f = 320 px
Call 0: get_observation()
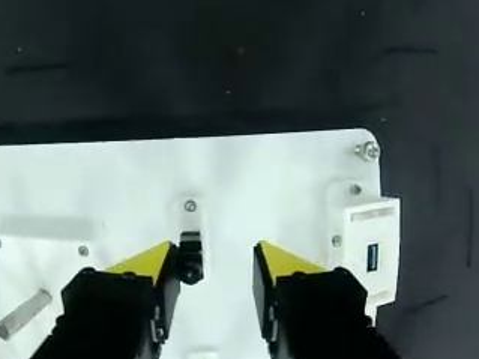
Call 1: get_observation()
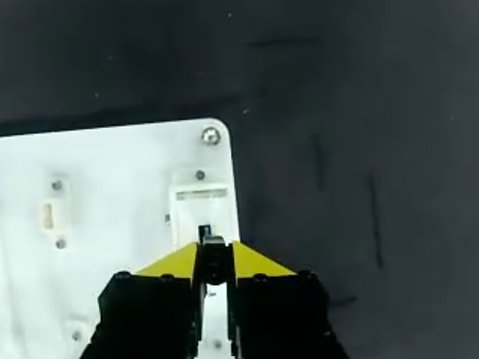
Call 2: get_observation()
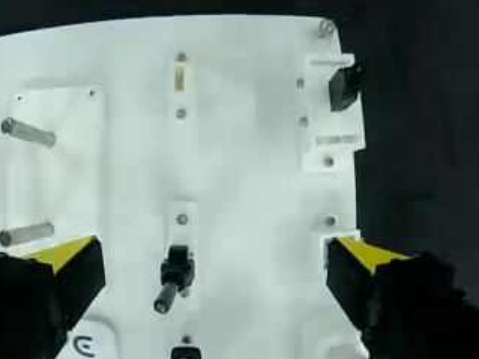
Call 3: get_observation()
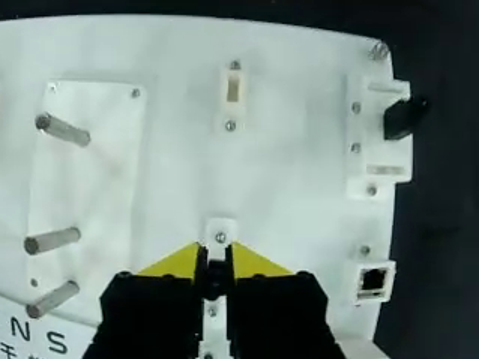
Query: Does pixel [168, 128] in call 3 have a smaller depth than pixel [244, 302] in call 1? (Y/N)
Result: N
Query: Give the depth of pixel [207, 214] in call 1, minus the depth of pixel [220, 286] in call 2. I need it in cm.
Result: -2.4 cm
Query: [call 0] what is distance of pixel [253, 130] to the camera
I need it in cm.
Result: 14.7 cm
